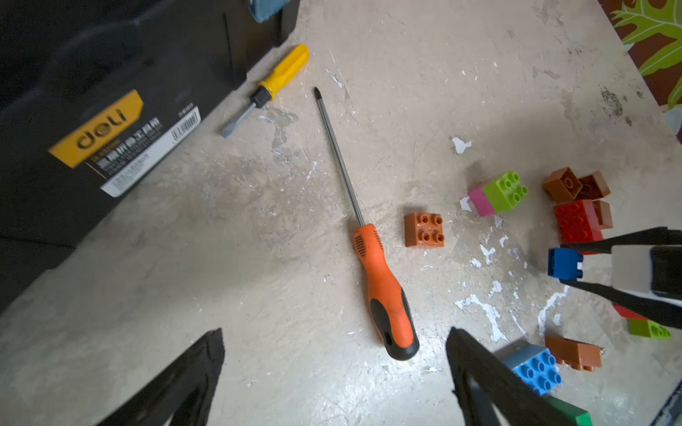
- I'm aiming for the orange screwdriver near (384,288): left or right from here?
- I'm going with right.
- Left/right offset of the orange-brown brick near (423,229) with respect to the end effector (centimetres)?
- My estimate is 8.4 centimetres to the right.
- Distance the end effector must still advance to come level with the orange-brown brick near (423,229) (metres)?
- 0.140 metres more.
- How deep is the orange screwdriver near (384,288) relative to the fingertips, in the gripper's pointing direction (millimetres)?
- 89 millimetres along the approach axis.
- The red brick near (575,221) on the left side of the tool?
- nope
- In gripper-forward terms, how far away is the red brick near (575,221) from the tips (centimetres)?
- 19.9 centimetres forward.
